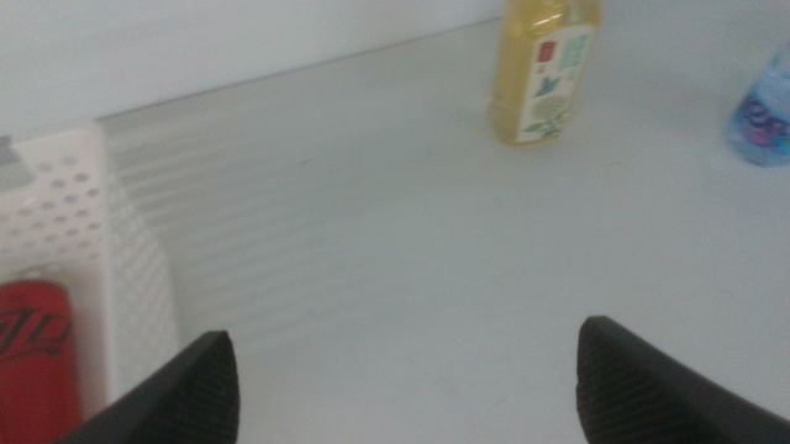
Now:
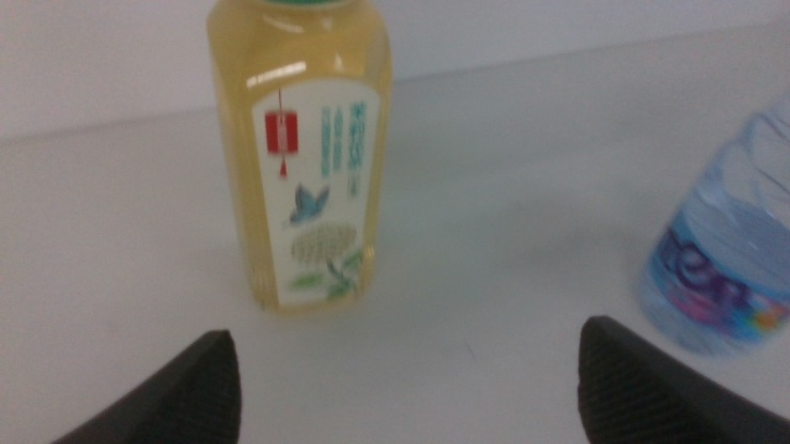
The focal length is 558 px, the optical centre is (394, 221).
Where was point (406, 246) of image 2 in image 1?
[579, 109]
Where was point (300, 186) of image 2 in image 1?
[546, 77]
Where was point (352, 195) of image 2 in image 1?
[569, 80]
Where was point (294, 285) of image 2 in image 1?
[527, 130]
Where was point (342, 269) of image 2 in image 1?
[554, 121]
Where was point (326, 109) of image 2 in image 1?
[570, 39]
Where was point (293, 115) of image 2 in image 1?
[554, 42]
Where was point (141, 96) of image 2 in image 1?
[414, 22]
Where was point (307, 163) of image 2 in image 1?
[553, 65]
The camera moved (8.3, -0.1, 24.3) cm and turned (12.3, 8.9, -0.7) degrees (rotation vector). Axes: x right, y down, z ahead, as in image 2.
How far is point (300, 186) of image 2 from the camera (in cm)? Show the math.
In image 1: (546, 77)
Lens distortion: small
Without the rotation = (546, 77) rotated by (-12.3, -8.9, 0.7) degrees = (453, 204)
Shift in x = 453 - 300 = 153 px
Pixels from centre = 453 - 394 = 59 px
Depth = (focal length * move right - pixels from centre * move ahead) / shift = (558 * 8.3 - 59 * 24.3) / 153 = (4631.4 - 1433.7) / 153 = 3197.7 / 153 = 20.9 cm
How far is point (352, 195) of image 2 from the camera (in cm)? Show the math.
In image 1: (569, 80)
Lens distortion: small
Without the rotation = (569, 80) rotated by (-12.3, -8.9, 0.7) degrees = (474, 207)
Shift in x = 474 - 352 = 122 px
Pixels from centre = 474 - 394 = 80 px
Depth = (focal length * move right - pixels from centre * move ahead) / shift = (558 * 8.3 - 80 * 24.3) / 122 = (4631.4 - 1944) / 122 = 2687.4 / 122 = 22.0 cm
